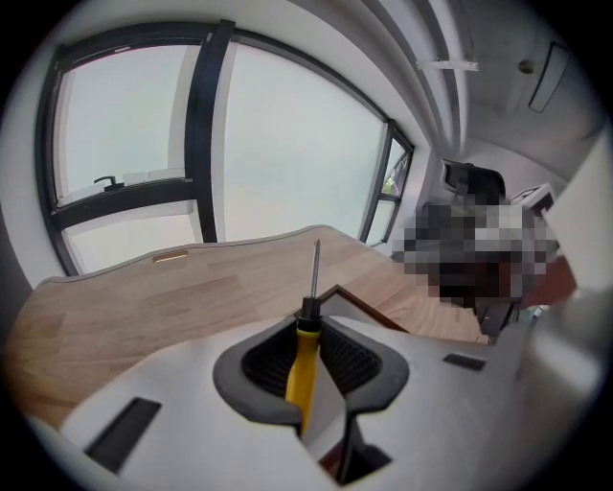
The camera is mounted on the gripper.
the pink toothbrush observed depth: not found
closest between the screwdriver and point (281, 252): the screwdriver
